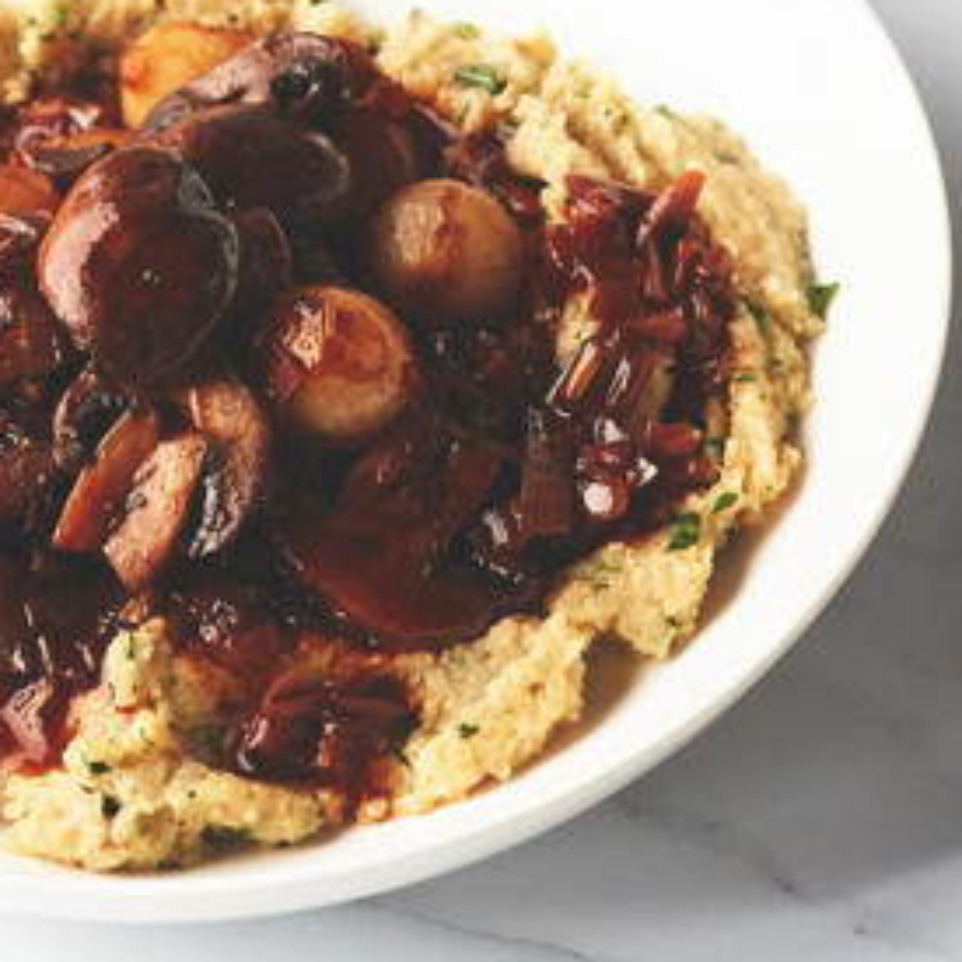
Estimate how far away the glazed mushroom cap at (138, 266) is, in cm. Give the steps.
Endpoints: (67, 193), (212, 340)
Physical size ≈ 3.0 cm
Size in the image = √((212 - 67)² + (340 - 193)²) = 206 px
Focal length ≈ 4900 px
Depth = focal length × physical size / size in the image = 4900 × 3.0 / 206 = 71.4 cm
